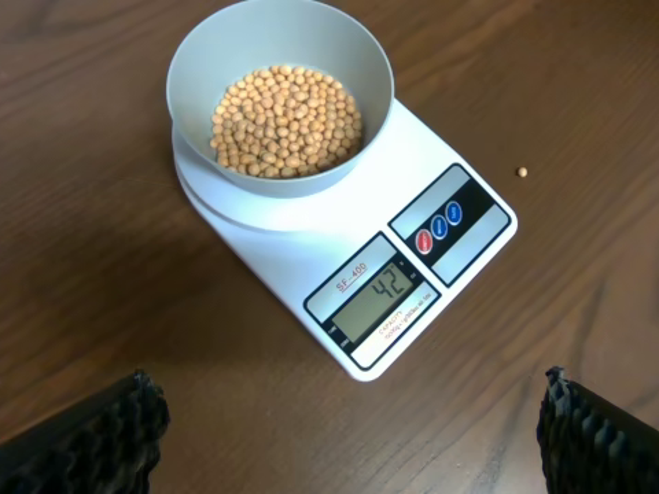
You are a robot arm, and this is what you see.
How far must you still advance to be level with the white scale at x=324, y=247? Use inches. 6.9 inches.
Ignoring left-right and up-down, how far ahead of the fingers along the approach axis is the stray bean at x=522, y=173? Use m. 0.247 metres.
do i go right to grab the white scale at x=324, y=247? Nope.
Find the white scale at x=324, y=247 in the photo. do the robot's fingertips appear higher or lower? Lower.
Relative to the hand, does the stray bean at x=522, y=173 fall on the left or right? Right.
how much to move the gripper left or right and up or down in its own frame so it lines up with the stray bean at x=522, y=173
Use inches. Right: 4.8 inches and down: 0.9 inches.
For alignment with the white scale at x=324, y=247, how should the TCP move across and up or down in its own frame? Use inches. Left: 0.8 inches and down: 1.9 inches.
